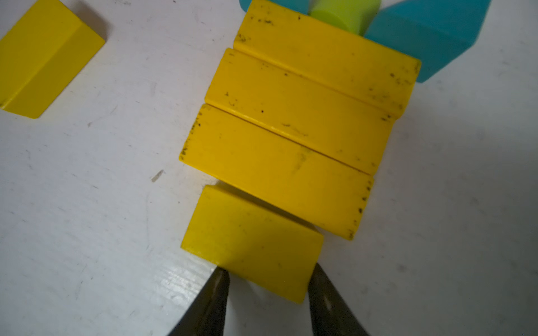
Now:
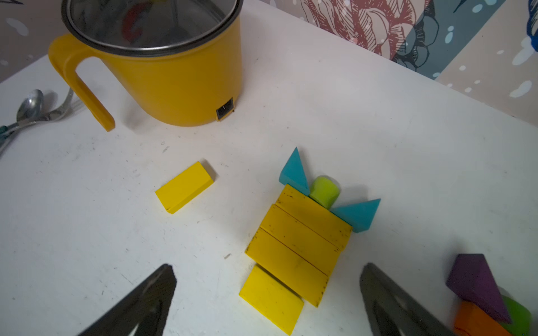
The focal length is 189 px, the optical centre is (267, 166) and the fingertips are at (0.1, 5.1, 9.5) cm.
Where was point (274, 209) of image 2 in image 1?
[233, 58]
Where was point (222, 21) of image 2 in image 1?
out of view
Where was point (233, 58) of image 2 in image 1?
out of view
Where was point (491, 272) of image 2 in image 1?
out of view
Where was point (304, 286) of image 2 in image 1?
[319, 203]
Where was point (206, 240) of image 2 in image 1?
[113, 155]
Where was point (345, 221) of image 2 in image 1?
[403, 53]
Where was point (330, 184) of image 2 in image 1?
out of view
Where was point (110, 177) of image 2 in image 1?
out of view
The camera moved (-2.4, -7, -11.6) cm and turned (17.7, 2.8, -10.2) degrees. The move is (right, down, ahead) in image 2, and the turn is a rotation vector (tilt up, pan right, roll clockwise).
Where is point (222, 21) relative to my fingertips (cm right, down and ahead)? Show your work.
In image 1: out of view, so can't triangulate
Depth by eye ≈ 17.8 cm
Right of the camera ≈ -4.3 cm
Down from the camera ≈ -12.8 cm
From the fingertips = (right, down, depth) - fingertips = (-4.3, -12.8, 17.8) - (0.1, 5.1, 9.5) = (-4.4, -17.9, 8.3) cm
Would the fingertips close on that exact spot? no
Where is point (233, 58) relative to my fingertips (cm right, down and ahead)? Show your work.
In image 1: out of view, so can't triangulate
Depth by eye ≈ 22.2 cm
Right of the camera ≈ -3.9 cm
Down from the camera ≈ -11.9 cm
From the fingertips = (right, down, depth) - fingertips = (-3.9, -11.9, 22.2) - (0.1, 5.1, 9.5) = (-4.0, -17.0, 12.7) cm
Would the fingertips close on that exact spot? no
